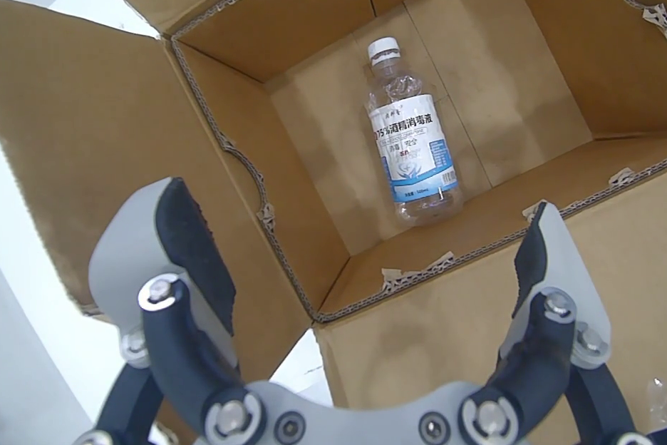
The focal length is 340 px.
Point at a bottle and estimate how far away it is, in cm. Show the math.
Pixel: (411, 145)
Opposite edges: (381, 39), (434, 221)
Size in pixels = sqrt((434 - 381)^2 + (221 - 39)^2) = 190 px
Real size ≈ 18.1 cm
Distance from the camera = focal length * real size / size in pixels = 340 * 18.1 / 190 = 32.4 cm
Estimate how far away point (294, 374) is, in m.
0.413
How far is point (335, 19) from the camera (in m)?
0.326
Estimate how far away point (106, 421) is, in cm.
7.2
